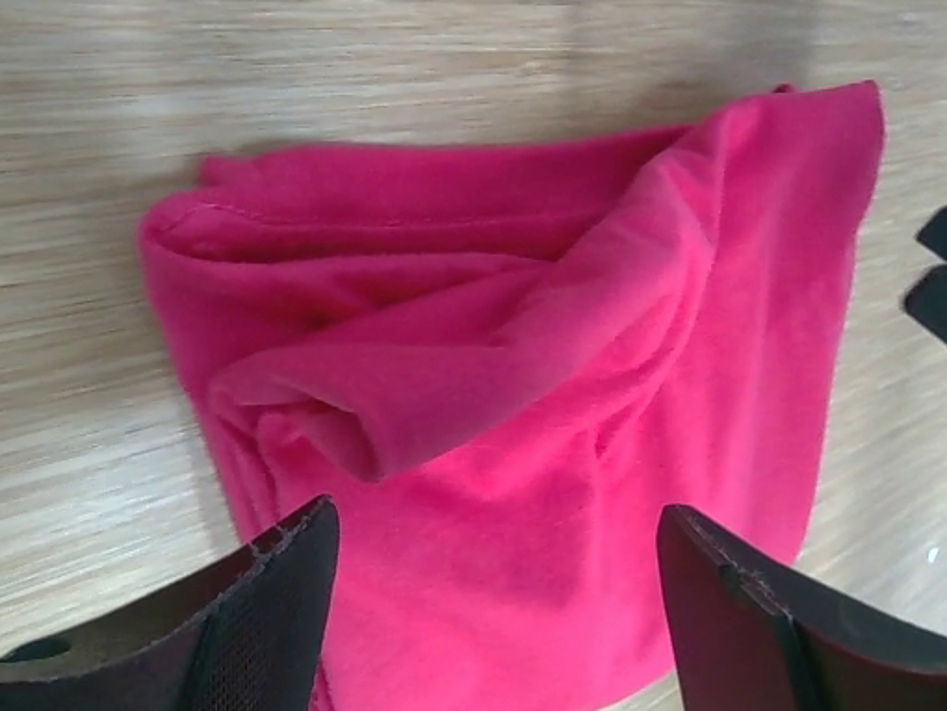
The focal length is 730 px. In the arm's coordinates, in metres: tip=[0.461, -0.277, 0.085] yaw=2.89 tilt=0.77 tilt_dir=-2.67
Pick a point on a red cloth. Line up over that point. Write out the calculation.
Red cloth: pixel (511, 348)
Spot straight below the gripper: (359, 414)
Error right in the image ~ 0.012 m
Error up in the image ~ 0.030 m
Image right, in the arm's axes = (cos(yaw), sin(yaw)) = (cos(2.89), sin(2.89)) = (-0.969, 0.249)
Image up, in the arm's axes = (-sin(yaw), cos(yaw)) = (-0.249, -0.969)
Move = error right * image right + error up * image up = 0.012 * (-0.969, 0.249) + 0.030 * (-0.249, -0.969) = (-0.019, -0.026) m
Target = tip + move = (0.461, -0.277) + (-0.019, -0.026) = (0.442, -0.303) m
Length of the move = sqrt((-0.019)**2 + (-0.026)**2) = 0.032 m
Lined up already (within 0.02 m)? 0.032 >= 0.02, so no
